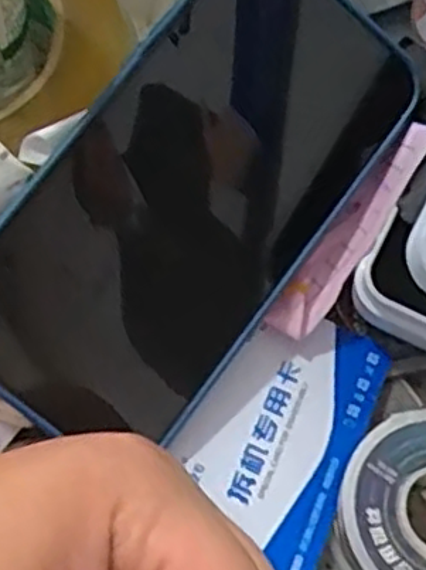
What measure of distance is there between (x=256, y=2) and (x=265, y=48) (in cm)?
1.9

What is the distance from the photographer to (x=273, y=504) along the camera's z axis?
9.80 inches

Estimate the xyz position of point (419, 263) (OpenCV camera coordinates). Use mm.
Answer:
(51, -6, 209)

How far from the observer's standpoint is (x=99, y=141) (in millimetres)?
238

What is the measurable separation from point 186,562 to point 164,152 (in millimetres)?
140

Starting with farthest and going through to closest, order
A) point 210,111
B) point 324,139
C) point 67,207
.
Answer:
point 324,139
point 210,111
point 67,207

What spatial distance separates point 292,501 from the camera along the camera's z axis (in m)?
0.250

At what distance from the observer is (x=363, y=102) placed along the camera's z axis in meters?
0.311

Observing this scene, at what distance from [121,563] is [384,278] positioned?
116mm

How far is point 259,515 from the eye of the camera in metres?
0.248

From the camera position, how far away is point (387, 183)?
0.882 ft

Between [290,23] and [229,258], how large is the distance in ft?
0.294

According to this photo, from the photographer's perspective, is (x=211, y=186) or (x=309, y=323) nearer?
(x=309, y=323)

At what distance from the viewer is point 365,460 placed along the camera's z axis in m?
0.232

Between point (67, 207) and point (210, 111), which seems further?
point (210, 111)

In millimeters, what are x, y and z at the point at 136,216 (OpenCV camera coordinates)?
(-26, -23, 268)

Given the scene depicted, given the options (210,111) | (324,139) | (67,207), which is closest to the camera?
(67,207)

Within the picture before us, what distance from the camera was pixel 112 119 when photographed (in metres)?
0.240

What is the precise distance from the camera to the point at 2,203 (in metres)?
0.234

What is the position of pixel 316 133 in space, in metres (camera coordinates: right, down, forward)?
(0.039, -0.058, 0.313)

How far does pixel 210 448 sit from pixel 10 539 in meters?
0.092
